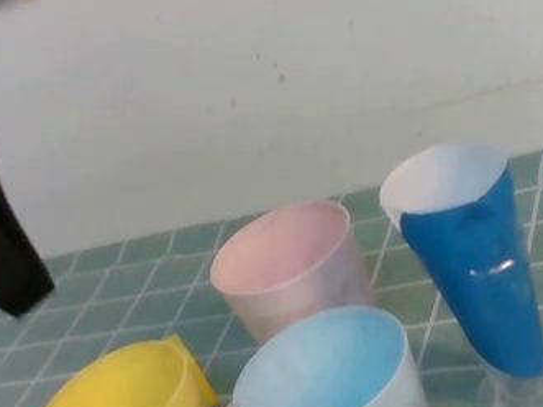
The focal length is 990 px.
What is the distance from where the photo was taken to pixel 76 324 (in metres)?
0.67

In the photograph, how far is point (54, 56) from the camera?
26.66 inches

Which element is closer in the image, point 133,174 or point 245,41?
point 245,41

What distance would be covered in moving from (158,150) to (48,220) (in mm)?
127

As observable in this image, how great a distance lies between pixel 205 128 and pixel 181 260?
9.1cm

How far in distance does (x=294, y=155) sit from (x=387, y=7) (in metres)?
0.12

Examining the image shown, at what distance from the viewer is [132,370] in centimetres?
46.8

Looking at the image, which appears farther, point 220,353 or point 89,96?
point 89,96

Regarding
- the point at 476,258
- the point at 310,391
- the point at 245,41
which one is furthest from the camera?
the point at 245,41

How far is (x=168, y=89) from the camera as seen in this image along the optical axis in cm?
66.3

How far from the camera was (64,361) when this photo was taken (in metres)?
0.64

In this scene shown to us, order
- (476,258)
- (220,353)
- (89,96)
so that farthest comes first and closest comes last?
(89,96) > (220,353) > (476,258)

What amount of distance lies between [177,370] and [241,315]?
0.04m

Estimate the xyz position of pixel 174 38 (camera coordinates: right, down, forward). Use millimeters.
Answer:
(-61, -103, 640)

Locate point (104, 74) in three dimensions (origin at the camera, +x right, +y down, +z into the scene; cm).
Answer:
(-11.0, -8.5, 67.3)

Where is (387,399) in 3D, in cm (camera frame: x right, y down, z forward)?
(4.2, 7.1, 35.0)

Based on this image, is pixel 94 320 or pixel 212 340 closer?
pixel 212 340

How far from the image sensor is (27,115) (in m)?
0.71

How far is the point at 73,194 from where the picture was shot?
74.3 cm

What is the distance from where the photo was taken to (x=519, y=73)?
578 mm

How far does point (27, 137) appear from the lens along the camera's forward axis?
72.5 centimetres

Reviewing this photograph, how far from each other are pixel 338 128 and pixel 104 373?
9.71 inches
